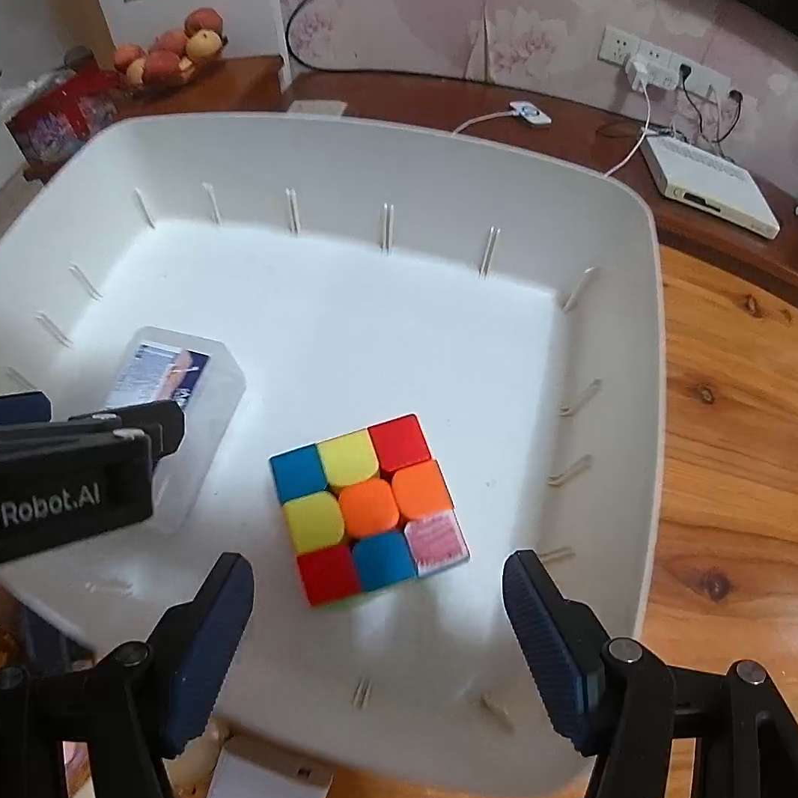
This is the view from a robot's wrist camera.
Set the gripper width for the cube near 368,504: how wide is it? Reply in plain English. I'd estimate 17 mm.
